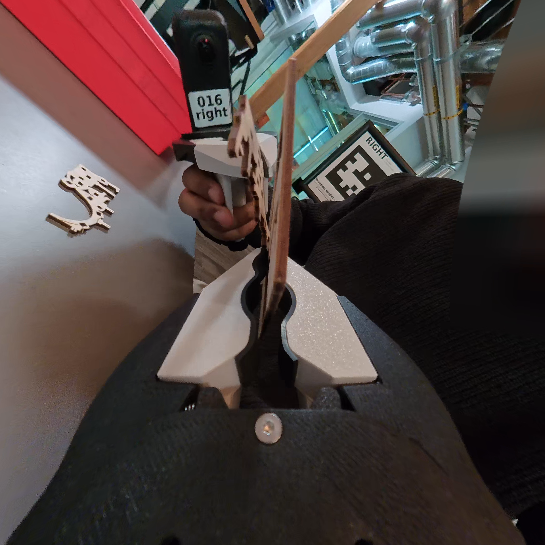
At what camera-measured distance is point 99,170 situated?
0.220 metres

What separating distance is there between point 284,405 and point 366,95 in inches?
195.90

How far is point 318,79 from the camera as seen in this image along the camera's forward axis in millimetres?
4668

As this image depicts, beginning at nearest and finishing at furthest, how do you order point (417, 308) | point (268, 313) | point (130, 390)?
1. point (130, 390)
2. point (268, 313)
3. point (417, 308)

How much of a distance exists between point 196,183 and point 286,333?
0.163 m

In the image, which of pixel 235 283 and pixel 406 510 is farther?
pixel 235 283

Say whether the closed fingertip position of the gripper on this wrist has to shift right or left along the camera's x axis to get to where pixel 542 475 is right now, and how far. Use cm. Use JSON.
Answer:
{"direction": "right", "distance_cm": 19.6}

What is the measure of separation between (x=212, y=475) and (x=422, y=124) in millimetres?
3782

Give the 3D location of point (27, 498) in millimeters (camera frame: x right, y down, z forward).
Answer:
(-86, 79, 80)

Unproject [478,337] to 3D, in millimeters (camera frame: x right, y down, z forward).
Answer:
(194, 61, 215)

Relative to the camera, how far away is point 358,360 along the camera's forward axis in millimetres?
69

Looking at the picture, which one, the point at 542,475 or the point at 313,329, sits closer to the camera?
the point at 313,329

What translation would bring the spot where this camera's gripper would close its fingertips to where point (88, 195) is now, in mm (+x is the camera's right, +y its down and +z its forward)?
(-149, -48, 32)

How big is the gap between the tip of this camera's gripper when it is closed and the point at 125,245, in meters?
0.128

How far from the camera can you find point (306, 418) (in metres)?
0.052

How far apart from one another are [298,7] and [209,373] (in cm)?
567.2

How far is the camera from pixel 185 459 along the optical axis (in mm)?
45

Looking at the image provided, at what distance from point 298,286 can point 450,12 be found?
113.66 inches

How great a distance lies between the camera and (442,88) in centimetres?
213.1

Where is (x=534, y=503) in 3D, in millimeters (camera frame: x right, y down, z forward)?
(190, 167, 165)

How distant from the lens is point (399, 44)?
7.892ft

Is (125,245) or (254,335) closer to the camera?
(254,335)

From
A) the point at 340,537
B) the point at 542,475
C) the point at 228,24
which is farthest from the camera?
the point at 228,24

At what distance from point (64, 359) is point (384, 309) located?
0.906ft

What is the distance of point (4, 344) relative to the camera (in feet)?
0.323

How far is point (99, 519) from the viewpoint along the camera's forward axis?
3.9 centimetres

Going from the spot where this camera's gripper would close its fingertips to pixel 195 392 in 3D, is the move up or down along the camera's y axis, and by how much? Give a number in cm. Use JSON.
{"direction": "down", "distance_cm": 4.7}
